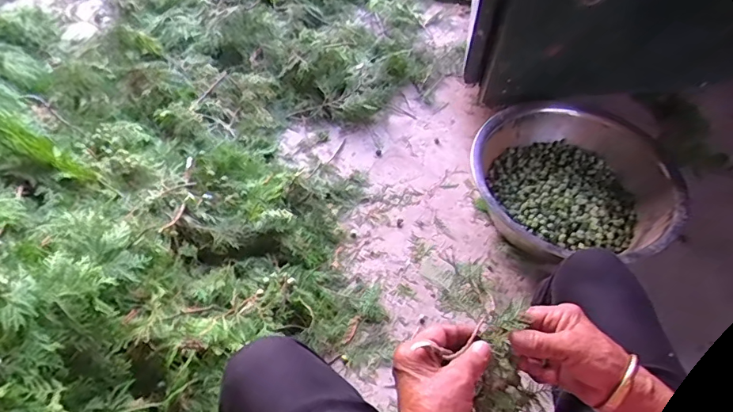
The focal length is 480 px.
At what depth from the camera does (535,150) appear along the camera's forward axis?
1214 millimetres

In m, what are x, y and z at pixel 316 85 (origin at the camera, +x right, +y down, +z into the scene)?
(-0.135, -0.322, 1.283)

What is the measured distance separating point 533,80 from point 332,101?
51.8 cm

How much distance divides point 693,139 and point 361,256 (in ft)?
3.230

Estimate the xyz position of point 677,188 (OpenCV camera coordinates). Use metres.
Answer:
(0.674, -0.039, 1.036)

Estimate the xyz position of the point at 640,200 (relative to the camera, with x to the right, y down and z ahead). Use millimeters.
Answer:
(640, -14, 1115)

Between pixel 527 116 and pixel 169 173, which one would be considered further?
pixel 527 116

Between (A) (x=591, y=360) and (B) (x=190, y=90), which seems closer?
(A) (x=591, y=360)

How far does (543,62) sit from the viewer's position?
45.85 inches

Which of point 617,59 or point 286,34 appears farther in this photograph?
point 286,34

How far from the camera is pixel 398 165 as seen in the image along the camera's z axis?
1.229 meters

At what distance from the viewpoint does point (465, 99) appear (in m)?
1.343

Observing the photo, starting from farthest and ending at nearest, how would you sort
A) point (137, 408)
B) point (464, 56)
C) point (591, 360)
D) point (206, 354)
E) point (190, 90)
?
1. point (464, 56)
2. point (190, 90)
3. point (206, 354)
4. point (137, 408)
5. point (591, 360)

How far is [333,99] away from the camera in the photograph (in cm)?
127.2

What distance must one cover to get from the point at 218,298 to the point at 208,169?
31.3 cm

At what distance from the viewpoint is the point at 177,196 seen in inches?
37.34

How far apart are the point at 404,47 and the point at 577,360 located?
112.1cm

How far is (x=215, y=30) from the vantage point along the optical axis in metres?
1.290

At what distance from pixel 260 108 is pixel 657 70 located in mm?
1039

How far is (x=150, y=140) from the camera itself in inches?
44.43

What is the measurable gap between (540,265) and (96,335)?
0.865 metres

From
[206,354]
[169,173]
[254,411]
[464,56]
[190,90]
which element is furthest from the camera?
[464,56]

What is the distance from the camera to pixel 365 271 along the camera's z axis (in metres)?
1.048
